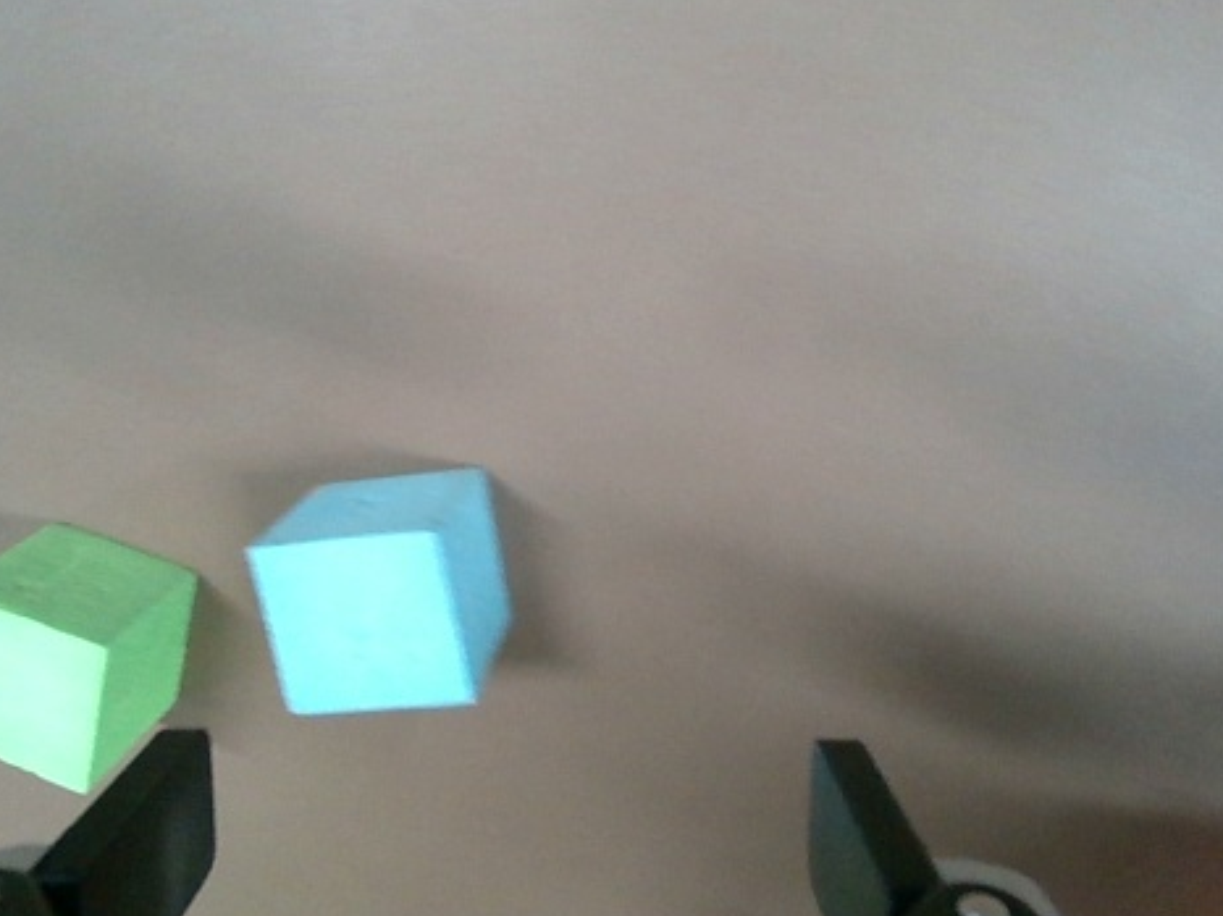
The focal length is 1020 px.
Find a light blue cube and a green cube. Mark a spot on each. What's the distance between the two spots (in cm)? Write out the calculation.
Light blue cube: pixel (373, 620), depth ≈ 31.3 cm
Green cube: pixel (59, 654), depth ≈ 33.3 cm
Difference in the image plane ≈ 10.9 cm
Depth difference = 33.3 - 31.3 = 2.0 cm
Total distance = √(difference in the image plane² + depth difference²) = √(10.9² + 2.0²) = 11.1 cm
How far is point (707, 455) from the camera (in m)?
0.345
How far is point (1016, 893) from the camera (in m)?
0.111
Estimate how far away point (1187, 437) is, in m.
0.323
